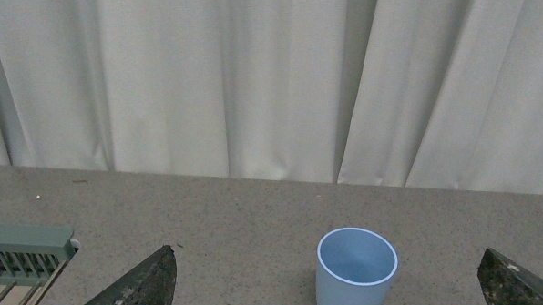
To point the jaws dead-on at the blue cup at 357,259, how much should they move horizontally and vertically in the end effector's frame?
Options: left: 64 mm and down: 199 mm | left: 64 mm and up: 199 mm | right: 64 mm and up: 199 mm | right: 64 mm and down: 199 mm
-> right: 64 mm and down: 199 mm
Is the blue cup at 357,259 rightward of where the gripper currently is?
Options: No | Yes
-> Yes
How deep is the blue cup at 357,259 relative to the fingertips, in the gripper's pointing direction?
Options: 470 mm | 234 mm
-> 234 mm
